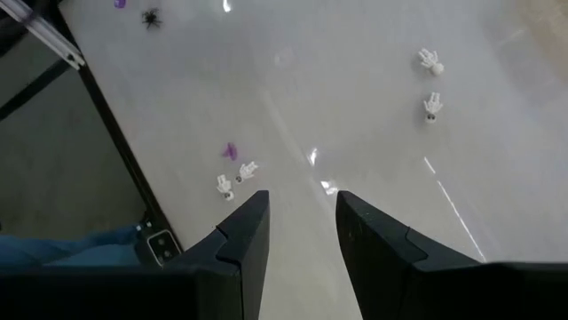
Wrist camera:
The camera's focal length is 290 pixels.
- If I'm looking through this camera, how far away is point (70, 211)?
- Maybe 70 cm.
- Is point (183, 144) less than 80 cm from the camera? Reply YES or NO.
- YES
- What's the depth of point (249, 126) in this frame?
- Roughly 38 cm.
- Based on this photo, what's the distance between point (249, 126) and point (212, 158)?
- 7 cm
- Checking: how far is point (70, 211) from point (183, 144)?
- That's roughly 50 cm.
